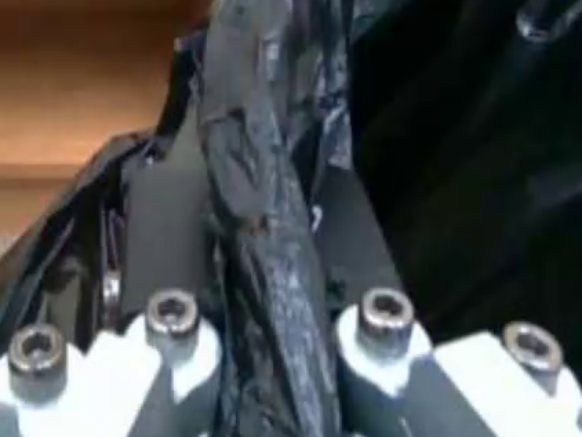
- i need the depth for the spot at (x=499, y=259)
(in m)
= 0.216
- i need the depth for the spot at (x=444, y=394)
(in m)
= 0.084
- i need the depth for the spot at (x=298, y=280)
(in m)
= 0.093
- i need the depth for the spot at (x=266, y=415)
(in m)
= 0.089
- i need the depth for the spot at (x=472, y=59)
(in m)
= 0.190
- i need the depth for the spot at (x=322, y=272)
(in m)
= 0.096
